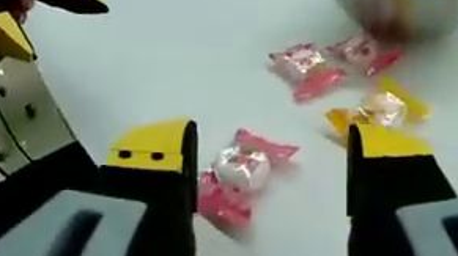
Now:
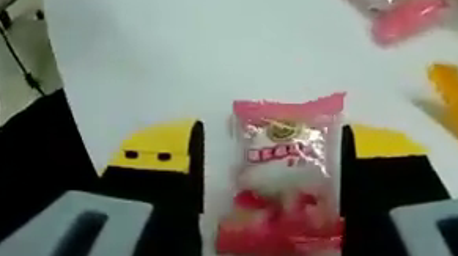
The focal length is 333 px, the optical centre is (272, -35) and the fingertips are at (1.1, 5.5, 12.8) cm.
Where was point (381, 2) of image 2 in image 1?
[298, 75]
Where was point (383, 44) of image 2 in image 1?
[298, 102]
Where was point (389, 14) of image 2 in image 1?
[303, 82]
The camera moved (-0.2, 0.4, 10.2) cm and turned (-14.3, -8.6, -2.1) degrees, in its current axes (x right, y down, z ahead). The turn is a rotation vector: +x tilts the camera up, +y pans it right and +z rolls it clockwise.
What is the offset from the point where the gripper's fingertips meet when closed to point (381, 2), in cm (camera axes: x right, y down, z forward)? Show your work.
Same point in image 1: (298, 75)
Lens distortion: too large to triangulate
Depth ≈ 19.6 cm
Right of the camera ≈ 6.7 cm
Down from the camera ≈ 2.3 cm
From the fingertips = (right, down, depth) − fingertips = (6.7, 2.3, 19.6) − (1.1, 5.5, 12.8) = (5.6, -3.2, 6.8) cm
Would closing now pinch that exact spot? no
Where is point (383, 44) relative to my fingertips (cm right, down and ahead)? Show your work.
Same point in image 1: (298, 102)
Lens distortion: too large to triangulate
Depth ≈ 18.1 cm
Right of the camera ≈ 6.4 cm
Down from the camera ≈ 4.6 cm
From the fingertips = (right, down, depth) − fingertips = (6.4, 4.6, 18.1) − (1.1, 5.5, 12.8) = (5.3, -0.9, 5.3) cm
Would closing now pinch that exact spot? no
